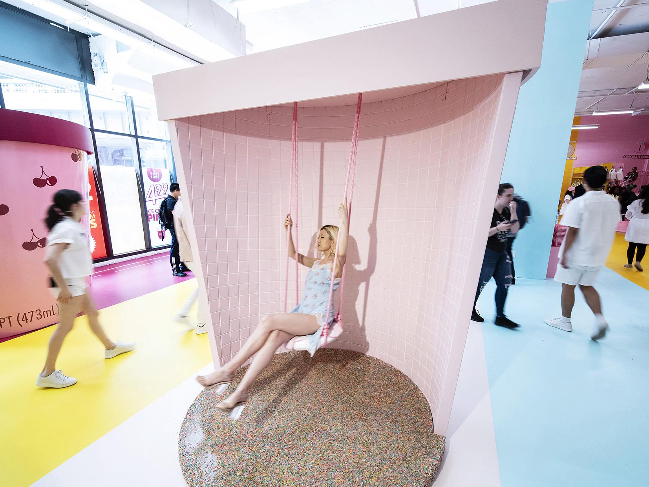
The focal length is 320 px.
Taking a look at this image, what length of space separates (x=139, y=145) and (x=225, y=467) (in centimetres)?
744

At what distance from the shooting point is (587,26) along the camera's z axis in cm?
447

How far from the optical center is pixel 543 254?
4.93m

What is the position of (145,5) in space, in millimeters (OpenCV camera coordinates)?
(-2341, -3080, 4381)

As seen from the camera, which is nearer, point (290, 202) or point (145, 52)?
point (290, 202)

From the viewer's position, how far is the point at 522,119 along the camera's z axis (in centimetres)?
469

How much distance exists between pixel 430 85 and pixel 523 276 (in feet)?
13.5

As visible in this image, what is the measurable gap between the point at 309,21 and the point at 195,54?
7.73 feet

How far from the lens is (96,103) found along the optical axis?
20.9ft

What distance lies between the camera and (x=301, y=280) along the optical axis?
281 centimetres

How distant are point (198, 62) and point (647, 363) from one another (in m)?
8.02

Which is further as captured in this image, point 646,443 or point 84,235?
point 84,235

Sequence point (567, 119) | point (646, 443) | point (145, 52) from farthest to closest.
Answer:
point (145, 52) > point (567, 119) > point (646, 443)

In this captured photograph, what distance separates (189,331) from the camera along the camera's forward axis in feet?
11.2

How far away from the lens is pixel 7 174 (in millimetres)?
3090

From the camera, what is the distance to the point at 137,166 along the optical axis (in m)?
7.22

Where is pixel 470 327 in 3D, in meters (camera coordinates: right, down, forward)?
(1.63, 0.95, 3.56)

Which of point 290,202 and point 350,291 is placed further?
point 350,291

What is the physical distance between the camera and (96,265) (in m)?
6.11

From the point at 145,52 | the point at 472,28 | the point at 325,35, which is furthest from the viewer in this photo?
the point at 325,35

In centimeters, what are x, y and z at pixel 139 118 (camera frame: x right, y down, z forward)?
(-407, -272, 722)

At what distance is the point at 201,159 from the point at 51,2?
168 inches

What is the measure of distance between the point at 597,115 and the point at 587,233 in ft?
43.1
